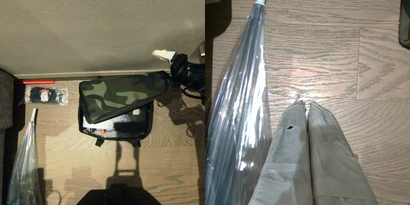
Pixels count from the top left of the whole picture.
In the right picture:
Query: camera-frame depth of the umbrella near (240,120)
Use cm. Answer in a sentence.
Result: The estimated depth of the umbrella near (240,120) from the camera is 52 cm.
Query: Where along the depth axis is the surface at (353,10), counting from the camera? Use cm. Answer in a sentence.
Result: The camera is separated from the surface at (353,10) by 61 cm.
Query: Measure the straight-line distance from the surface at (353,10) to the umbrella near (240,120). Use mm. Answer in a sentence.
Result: The surface at (353,10) and the umbrella near (240,120) sit about 287 mm from each other.
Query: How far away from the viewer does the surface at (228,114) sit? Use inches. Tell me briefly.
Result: The depth of the surface at (228,114) is 21 in.
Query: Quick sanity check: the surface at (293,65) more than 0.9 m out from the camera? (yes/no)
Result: No
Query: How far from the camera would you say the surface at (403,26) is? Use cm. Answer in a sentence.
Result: Along the camera's viewing axis, the surface at (403,26) is 58 cm out.
